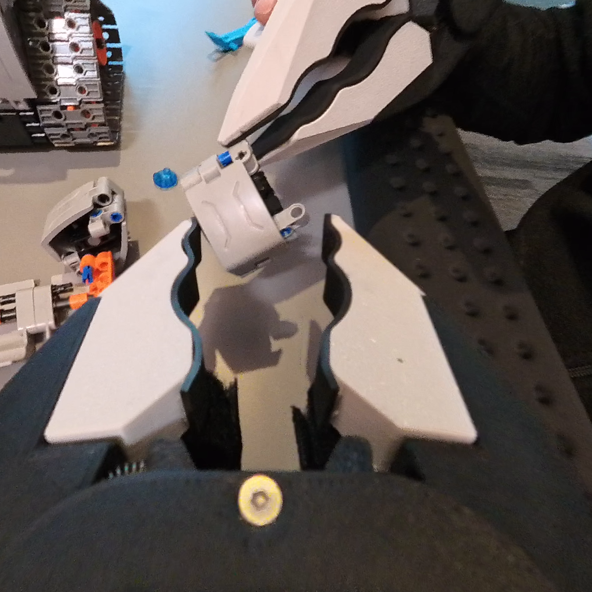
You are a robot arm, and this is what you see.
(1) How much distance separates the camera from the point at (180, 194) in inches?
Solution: 8.9 in
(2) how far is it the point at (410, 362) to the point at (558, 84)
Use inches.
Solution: 14.8 in
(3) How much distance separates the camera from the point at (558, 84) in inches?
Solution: 12.5 in
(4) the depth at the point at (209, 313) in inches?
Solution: 7.7 in
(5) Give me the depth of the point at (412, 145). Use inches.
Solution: 10.1 in
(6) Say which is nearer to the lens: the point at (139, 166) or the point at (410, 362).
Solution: the point at (410, 362)
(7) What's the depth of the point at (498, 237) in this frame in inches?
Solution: 9.3 in
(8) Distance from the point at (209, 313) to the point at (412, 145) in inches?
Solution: 7.5 in
